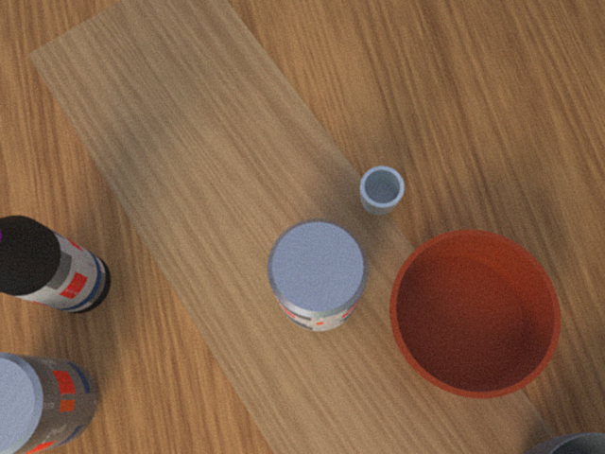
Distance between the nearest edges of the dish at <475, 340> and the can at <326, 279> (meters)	0.023
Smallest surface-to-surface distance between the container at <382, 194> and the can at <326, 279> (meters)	0.048
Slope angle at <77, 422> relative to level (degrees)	90
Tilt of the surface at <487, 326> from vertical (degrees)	90
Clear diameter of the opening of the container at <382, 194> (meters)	0.032
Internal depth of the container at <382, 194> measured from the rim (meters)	0.029
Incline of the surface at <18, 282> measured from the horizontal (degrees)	67
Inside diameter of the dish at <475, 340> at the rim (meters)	0.124
